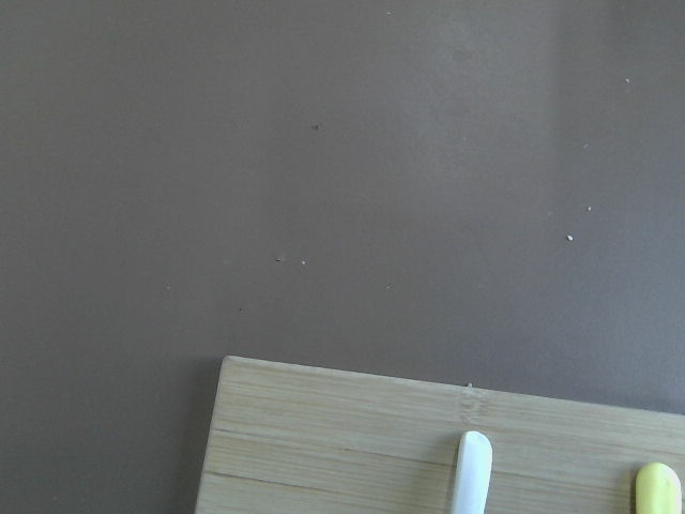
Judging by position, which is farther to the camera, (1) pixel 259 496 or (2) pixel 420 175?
(2) pixel 420 175

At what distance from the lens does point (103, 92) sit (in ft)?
1.15

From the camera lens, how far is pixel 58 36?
1.195 ft

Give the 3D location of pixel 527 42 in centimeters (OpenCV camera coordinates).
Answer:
(12.7, -14.8, 34.3)

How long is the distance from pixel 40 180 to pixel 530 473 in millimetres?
359

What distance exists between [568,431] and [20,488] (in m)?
0.32

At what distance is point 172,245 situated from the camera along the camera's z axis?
32.3 cm

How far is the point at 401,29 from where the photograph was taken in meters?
0.35

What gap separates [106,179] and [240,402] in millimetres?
178

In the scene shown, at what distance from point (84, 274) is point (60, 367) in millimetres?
60

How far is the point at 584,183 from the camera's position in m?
0.32

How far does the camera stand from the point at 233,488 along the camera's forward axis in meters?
0.27

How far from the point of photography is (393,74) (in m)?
0.34

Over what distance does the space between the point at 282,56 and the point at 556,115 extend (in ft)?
0.63

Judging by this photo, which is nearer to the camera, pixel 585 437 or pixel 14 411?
pixel 585 437

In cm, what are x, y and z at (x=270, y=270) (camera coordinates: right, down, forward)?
(-4.7, 1.0, 31.6)

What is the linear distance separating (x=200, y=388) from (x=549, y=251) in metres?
0.23

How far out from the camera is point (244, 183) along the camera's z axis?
0.33m

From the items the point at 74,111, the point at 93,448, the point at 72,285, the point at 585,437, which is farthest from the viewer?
the point at 74,111

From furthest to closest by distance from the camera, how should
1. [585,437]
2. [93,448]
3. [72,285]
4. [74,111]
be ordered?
[74,111], [72,285], [93,448], [585,437]

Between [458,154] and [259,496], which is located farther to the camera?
[458,154]

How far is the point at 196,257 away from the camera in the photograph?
1.051 ft

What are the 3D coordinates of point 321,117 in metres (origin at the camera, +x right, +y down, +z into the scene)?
(-0.015, -0.095, 0.339)
